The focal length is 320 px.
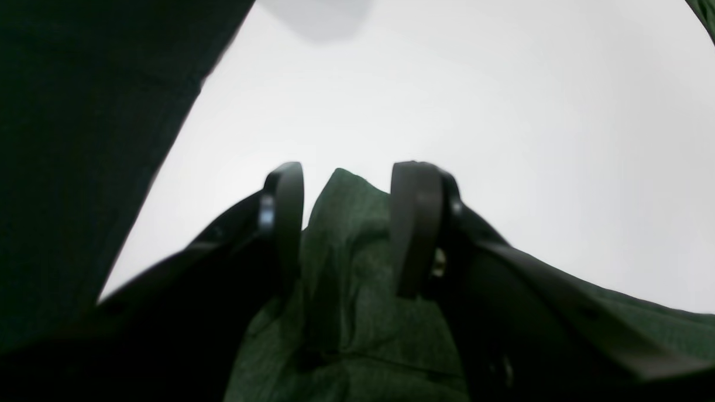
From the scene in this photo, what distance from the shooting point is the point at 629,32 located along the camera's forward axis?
0.276 metres

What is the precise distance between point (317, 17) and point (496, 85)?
0.146 meters

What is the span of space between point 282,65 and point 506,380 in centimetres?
22.7

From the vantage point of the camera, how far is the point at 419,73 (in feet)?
0.780

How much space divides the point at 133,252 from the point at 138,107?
9.5cm

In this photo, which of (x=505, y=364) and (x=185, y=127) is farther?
(x=185, y=127)

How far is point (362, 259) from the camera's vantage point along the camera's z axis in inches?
7.08

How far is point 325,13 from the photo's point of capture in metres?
0.248

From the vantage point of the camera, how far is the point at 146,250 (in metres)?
0.178

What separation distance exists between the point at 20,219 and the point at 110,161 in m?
0.055

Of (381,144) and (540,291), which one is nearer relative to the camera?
(540,291)

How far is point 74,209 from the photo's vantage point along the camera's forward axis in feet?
0.595

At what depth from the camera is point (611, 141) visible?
0.235m

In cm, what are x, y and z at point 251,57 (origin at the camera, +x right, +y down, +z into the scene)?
(-7.5, -10.2, 22.8)

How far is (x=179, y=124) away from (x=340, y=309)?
0.155 m

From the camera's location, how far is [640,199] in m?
0.221

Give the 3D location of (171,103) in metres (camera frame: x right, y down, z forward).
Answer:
(-0.122, -0.064, 0.209)

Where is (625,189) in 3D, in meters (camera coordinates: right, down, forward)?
(0.190, -0.008, 0.222)

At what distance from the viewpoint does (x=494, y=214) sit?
0.677 feet

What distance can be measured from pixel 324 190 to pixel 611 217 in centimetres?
19.5

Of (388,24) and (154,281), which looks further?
(388,24)
